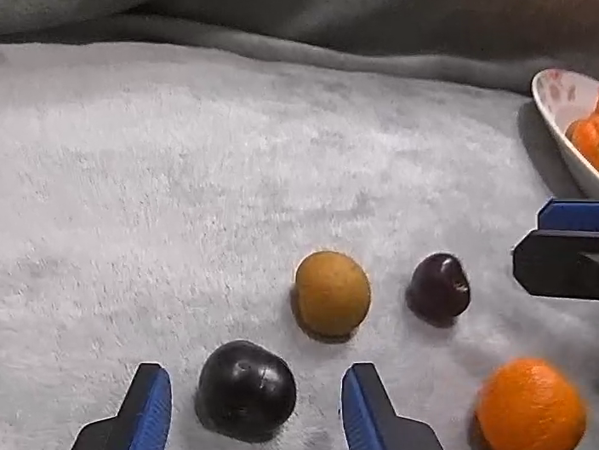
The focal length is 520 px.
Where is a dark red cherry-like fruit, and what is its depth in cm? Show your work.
Pixel: (440, 288)
Edge pixels: (424, 321), (456, 257)
Span in pixels = √((456 − 424)² + (321 − 257)²) = 72 px
Physical span ≈ 2.6 cm
Distance from the camera = focal length × physical span ÷ span in pixels = 520 × 2.6 ÷ 72 = 18.8 cm
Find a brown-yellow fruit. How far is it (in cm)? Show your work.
Pixel: (333, 295)
Edge pixels: (330, 250), (330, 343)
Span in pixels = 343 − 250 = 93 px
Physical span ≈ 3.0 cm
Distance from the camera = focal length × physical span ÷ span in pixels = 520 × 3.0 ÷ 93 = 16.8 cm
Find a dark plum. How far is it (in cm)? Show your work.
Pixel: (247, 390)
Edge pixels: (200, 374), (292, 411)
Span in pixels = √((292 − 200)² + (411 − 374)²) = 99 px
Physical span ≈ 2.7 cm
Distance from the camera = focal length × physical span ÷ span in pixels = 520 × 2.7 ÷ 99 = 14.2 cm
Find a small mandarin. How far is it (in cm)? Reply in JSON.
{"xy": [532, 414], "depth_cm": 13.3}
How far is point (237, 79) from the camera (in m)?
0.264
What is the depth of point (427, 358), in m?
0.171
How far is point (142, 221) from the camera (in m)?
0.188
